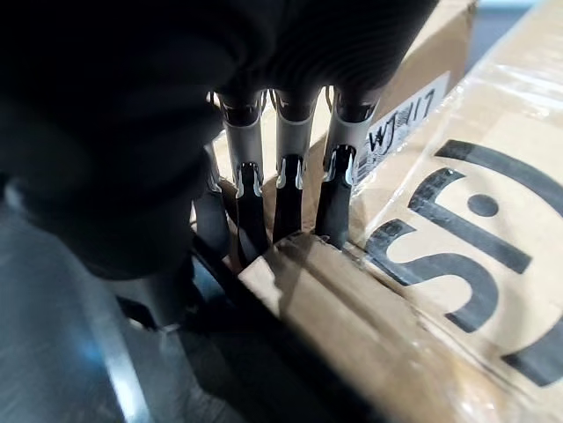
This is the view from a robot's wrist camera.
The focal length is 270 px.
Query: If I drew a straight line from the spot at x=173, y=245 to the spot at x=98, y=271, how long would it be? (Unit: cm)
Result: ~1.9 centimeters
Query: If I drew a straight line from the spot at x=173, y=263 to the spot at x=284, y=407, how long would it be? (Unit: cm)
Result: ~5.3 centimeters
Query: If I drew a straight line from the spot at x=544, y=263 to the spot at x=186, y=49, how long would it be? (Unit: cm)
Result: ~16.7 centimeters
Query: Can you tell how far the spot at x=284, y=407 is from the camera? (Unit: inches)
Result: The spot at x=284, y=407 sits about 3.1 inches away.
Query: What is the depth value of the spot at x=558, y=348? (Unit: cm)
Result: Its depth is about 10.3 centimeters.
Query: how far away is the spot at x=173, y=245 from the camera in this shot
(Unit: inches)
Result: Estimated at 2.6 inches.
